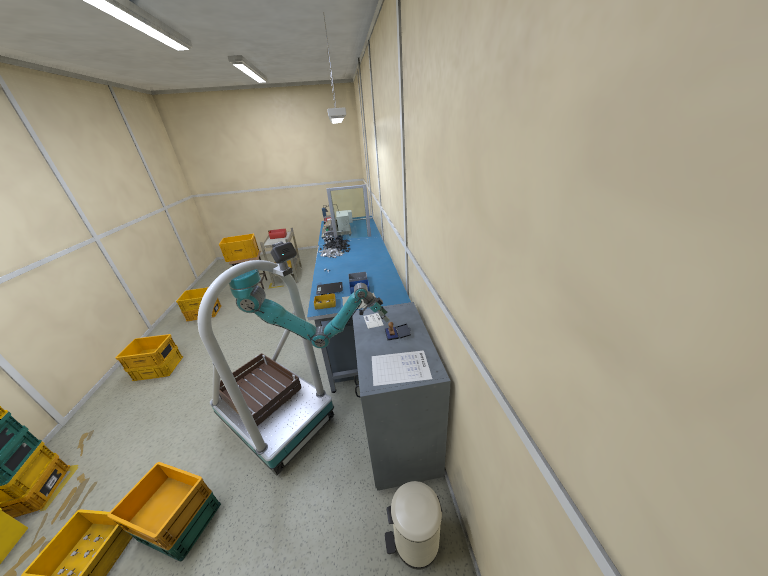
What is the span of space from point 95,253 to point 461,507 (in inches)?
158.63

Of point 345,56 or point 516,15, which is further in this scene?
point 345,56

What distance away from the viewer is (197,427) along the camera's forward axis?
7.448 feet

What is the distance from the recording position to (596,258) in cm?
48.6

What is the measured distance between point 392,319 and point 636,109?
1564mm

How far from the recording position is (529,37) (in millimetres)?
571

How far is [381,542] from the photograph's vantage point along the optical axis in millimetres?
1556

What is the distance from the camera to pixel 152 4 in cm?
167.1

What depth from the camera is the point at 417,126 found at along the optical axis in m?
1.416

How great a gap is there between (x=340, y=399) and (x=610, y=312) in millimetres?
2279

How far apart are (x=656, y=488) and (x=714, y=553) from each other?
78 millimetres

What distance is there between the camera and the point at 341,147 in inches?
193.25

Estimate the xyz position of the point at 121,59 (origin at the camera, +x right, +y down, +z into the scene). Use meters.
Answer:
(-2.482, -2.160, 2.631)

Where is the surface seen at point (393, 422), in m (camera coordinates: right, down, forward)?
(0.050, 0.708, 1.465)

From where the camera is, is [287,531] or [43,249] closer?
[287,531]

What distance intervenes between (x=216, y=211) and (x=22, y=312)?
10.848 feet

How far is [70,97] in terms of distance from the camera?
2.865 metres

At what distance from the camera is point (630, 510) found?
0.487 m

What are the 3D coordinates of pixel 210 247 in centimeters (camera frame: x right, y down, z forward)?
(-331.2, -77.3, 531.2)

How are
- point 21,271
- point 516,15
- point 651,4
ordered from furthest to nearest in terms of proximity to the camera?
point 21,271, point 516,15, point 651,4

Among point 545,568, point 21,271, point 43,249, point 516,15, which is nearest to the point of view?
point 516,15

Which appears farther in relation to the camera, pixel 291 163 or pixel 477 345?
pixel 291 163

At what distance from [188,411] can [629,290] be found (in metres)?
3.062
